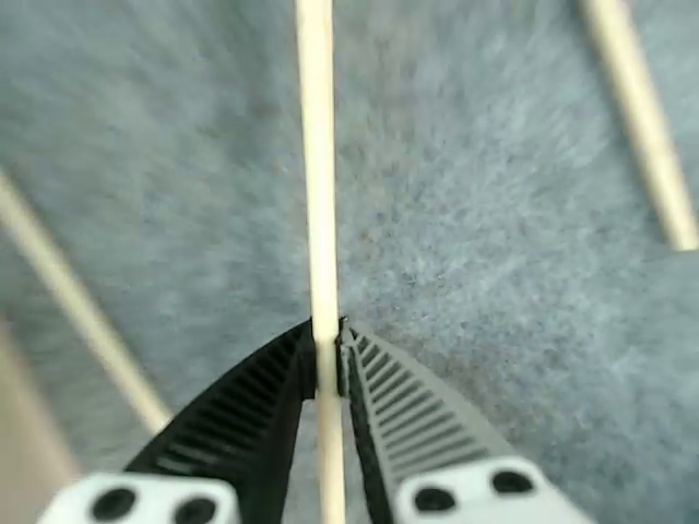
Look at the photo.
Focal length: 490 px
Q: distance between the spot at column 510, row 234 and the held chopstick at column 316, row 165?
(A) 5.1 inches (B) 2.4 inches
B
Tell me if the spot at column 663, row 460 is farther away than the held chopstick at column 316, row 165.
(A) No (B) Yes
B
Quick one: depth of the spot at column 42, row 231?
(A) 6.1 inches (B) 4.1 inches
A
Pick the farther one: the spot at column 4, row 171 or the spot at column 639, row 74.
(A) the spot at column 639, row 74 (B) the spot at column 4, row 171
B
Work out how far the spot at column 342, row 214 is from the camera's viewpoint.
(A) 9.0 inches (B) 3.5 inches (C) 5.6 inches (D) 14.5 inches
C
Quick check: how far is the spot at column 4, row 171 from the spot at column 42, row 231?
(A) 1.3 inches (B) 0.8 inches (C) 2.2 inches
B
